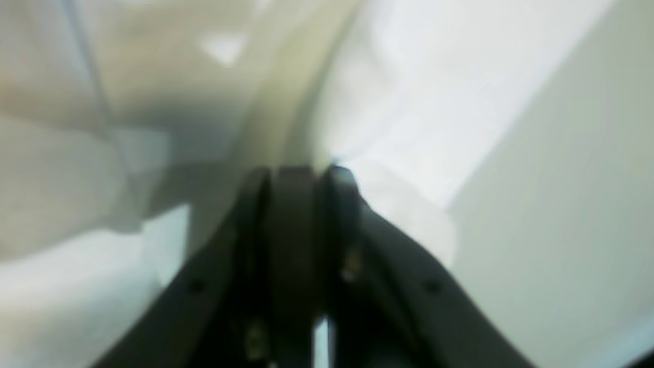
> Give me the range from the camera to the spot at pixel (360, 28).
Approximately 4.5 in
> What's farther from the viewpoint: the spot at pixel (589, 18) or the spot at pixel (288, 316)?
The spot at pixel (589, 18)
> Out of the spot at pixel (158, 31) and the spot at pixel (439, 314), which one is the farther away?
The spot at pixel (158, 31)
